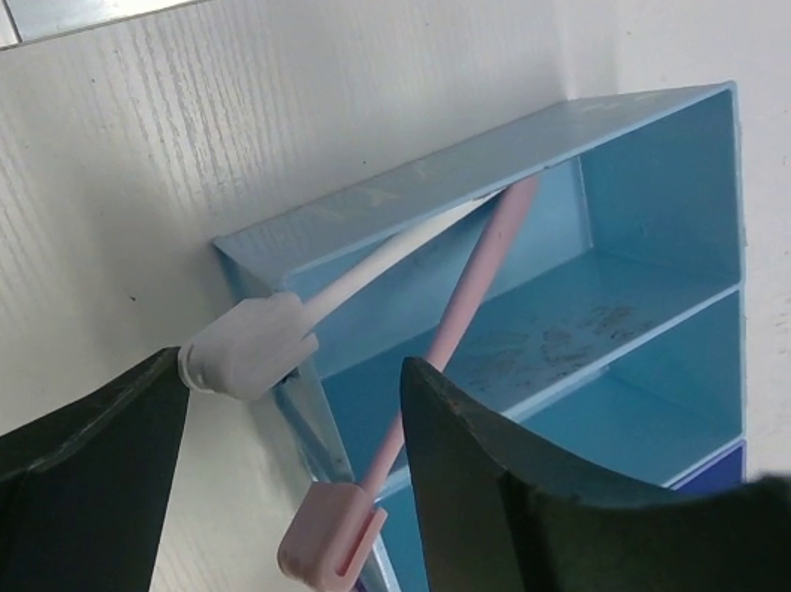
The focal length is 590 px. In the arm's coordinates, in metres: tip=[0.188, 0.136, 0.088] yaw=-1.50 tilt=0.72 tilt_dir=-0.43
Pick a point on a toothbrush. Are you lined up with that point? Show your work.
Toothbrush: at (331, 537)
Where the gripper would land if lowered straight down: (292, 365)
Error right in the image: about 0.008 m
Error up in the image: about -0.047 m
Image right, in the arm's axes = (cos(yaw), sin(yaw)) = (cos(-1.50), sin(-1.50)) = (0.071, -0.997)
Image up, in the arm's axes = (-sin(yaw), cos(yaw)) = (0.997, 0.071)
Move = error right * image right + error up * image up = 0.008 * (0.071, -0.997) + (-0.047) * (0.997, 0.071) = (-0.046, -0.011) m
New position = tip + move = (0.188, 0.136) + (-0.046, -0.011) = (0.142, 0.125) m
Distance to move = sqrt((-0.046)^2 + (-0.011)^2) = 0.047 m
Lined up (within 0.02 m)? 0.047 >= 0.02, so no
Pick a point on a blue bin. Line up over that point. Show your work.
Blue bin: at (603, 343)
Where the gripper would land if lowered straight down: (292, 365)
Error right in the image: about 0.117 m
Error up in the image: about -0.012 m, after correcting for the viewing angle (in raw pixels, the point is above the landing spot)
Image right, in the arm's axes = (cos(yaw), sin(yaw)) = (cos(-1.50), sin(-1.50)) = (0.071, -0.997)
Image up, in the arm's axes = (-sin(yaw), cos(yaw)) = (0.997, 0.071)
Move = error right * image right + error up * image up = 0.117 * (0.071, -0.997) + (-0.012) * (0.997, 0.071) = (-0.004, -0.118) m
New position = tip + move = (0.188, 0.136) + (-0.004, -0.118) = (0.184, 0.018) m
Distance to move = sqrt((-0.004)^2 + (-0.118)^2) = 0.118 m
Already lined up (within 0.02 m)? 0.118 >= 0.02, so no
